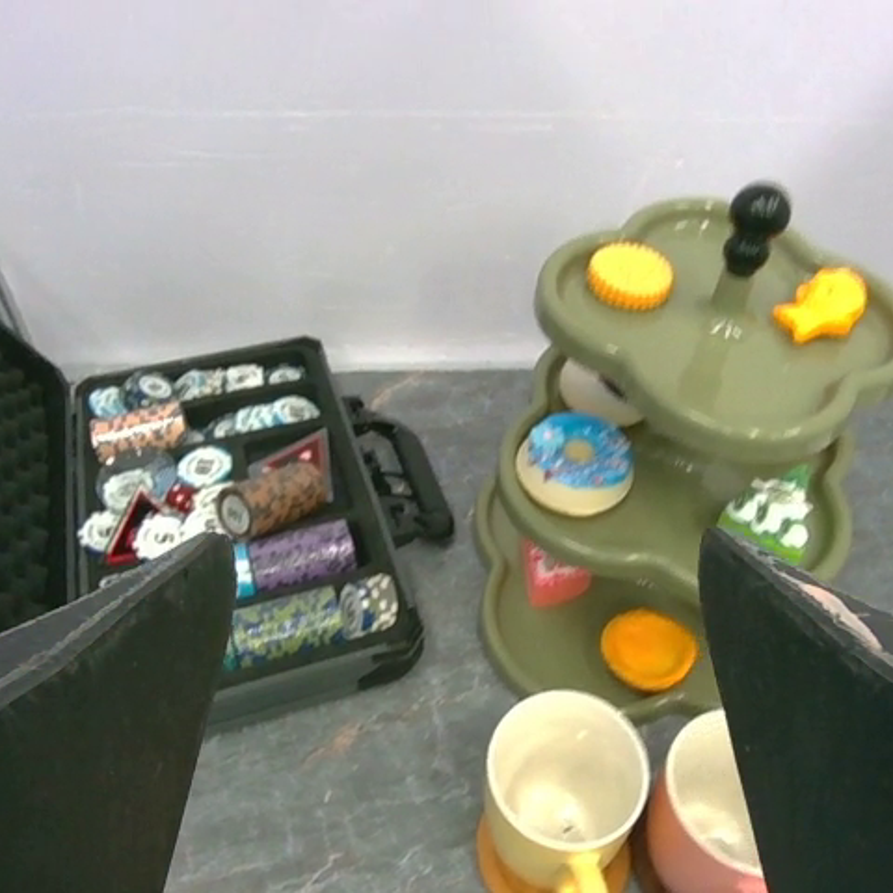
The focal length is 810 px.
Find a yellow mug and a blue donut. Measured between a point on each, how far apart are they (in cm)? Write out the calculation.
Yellow mug: pixel (568, 754), depth ≈ 44.4 cm
Blue donut: pixel (579, 447), depth ≈ 48.5 cm
Offset across the image ≈ 17.0 cm
Depth offset = 48.5 − 44.4 = 4.1 cm
Total distance = √(offset across the image² + depth offset²) = √(17.0² + 4.1²) = 17.5 cm
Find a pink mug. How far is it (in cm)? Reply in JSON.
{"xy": [689, 836], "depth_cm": 38.1}
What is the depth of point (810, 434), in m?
0.367
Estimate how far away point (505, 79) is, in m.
0.623
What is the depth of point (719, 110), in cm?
64.7
